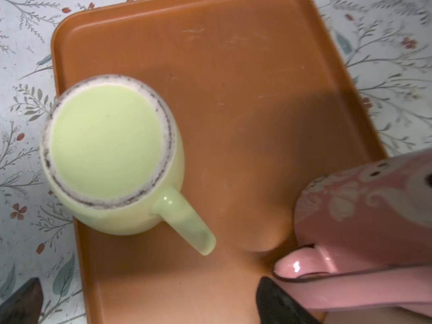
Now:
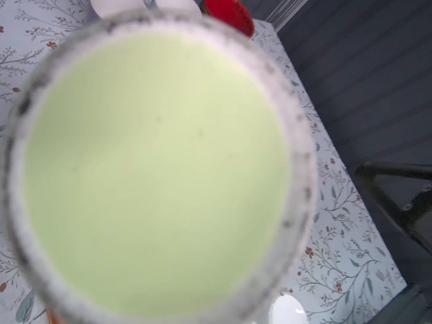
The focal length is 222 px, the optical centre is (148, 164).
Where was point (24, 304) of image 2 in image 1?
[62, 273]
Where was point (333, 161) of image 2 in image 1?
out of view
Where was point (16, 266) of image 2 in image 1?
[56, 226]
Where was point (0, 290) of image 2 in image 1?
[37, 251]
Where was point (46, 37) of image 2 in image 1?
out of view
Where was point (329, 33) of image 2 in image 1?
out of view
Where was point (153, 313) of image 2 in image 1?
moved
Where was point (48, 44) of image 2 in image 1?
out of view
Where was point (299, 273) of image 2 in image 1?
out of view
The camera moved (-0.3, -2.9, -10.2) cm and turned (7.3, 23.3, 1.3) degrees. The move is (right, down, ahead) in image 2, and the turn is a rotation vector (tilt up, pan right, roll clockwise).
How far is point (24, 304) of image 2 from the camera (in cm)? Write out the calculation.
Match in image 1: (62, 273)
Lens distortion: small, but non-square pixels can throw off triangulation
Estimated depth ≈ 22.9 cm
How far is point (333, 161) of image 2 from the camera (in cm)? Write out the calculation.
Match in image 1: out of view, so can't triangulate
Estimated depth ≈ 53.8 cm
